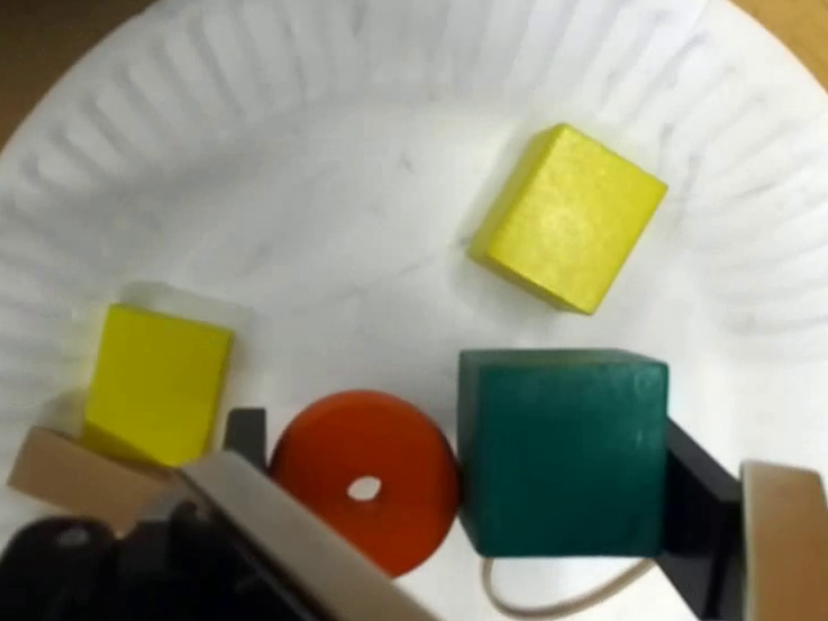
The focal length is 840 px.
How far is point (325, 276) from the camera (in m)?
0.19
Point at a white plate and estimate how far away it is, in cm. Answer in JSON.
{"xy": [258, 160], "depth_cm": 18.2}
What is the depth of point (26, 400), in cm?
18.1
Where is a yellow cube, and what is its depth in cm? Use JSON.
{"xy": [577, 202], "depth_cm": 17.5}
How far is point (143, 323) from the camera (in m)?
0.18
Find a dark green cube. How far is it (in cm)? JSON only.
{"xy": [561, 408], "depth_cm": 13.8}
